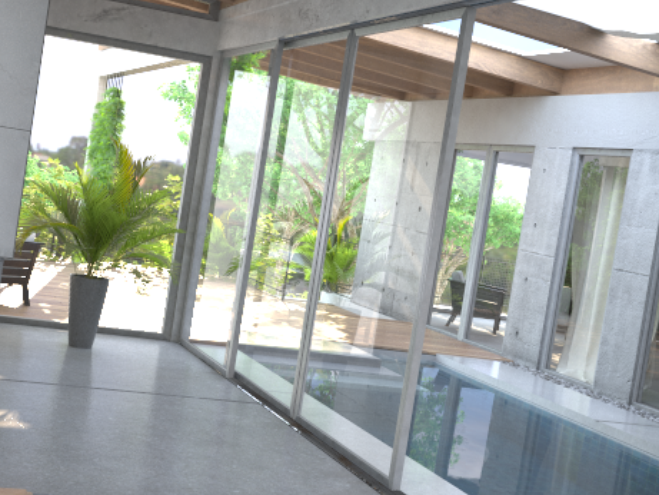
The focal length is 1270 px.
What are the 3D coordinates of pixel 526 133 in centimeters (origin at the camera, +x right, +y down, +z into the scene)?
(231, -133, 1490)

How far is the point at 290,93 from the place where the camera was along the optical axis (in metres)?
9.88

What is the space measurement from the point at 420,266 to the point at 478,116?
930 cm

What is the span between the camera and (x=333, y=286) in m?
8.43

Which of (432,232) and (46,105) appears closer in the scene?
(432,232)

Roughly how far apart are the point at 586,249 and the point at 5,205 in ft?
21.8

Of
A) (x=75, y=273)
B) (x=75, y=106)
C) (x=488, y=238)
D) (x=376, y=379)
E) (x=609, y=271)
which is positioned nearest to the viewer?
(x=376, y=379)

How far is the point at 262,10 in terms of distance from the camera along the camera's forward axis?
1044 cm

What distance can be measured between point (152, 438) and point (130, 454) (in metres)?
0.49

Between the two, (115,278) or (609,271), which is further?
(609,271)

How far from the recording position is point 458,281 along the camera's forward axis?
16270 mm

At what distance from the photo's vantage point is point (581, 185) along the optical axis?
13756 millimetres

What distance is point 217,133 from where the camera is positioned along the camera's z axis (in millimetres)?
11518

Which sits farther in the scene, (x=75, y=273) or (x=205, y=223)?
(x=205, y=223)

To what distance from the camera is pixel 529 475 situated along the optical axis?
8.49m

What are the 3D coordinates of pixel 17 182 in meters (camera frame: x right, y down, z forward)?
(-2.27, -0.47, 9.23)

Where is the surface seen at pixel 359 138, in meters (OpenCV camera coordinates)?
(0.20, -0.72, 8.34)

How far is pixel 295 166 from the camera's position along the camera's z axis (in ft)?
31.3

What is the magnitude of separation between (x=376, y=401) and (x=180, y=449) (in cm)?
118

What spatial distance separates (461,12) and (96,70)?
17.2 feet

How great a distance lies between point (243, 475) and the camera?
22.8 feet

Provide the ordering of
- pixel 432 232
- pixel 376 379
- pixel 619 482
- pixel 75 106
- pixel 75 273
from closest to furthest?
pixel 432 232 < pixel 376 379 < pixel 619 482 < pixel 75 273 < pixel 75 106

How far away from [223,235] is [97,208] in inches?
45.0
